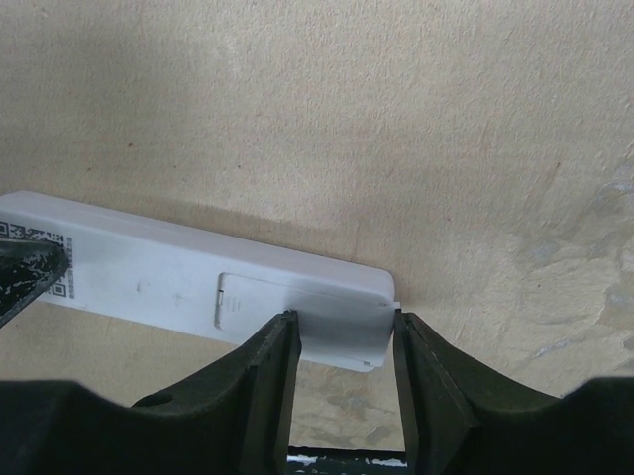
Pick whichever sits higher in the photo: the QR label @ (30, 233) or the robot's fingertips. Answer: the QR label @ (30, 233)
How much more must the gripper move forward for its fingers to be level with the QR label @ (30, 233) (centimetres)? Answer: approx. 2.1 cm
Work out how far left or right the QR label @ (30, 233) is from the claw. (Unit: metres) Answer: 0.109 m to the left
